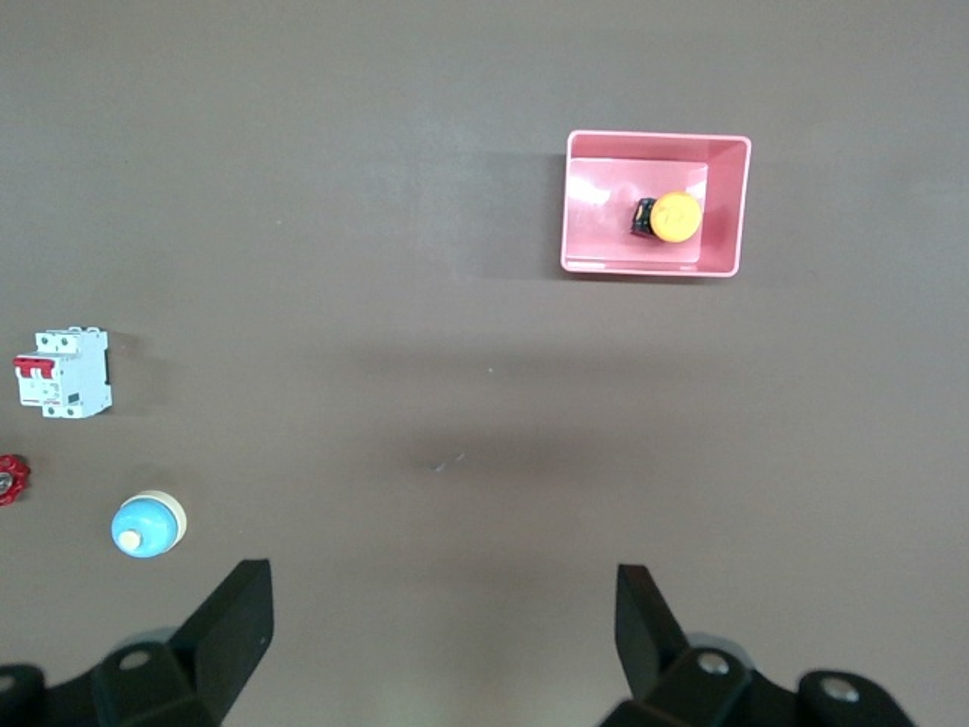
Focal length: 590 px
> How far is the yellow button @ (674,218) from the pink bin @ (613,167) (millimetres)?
101 millimeters
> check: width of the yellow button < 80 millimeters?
yes
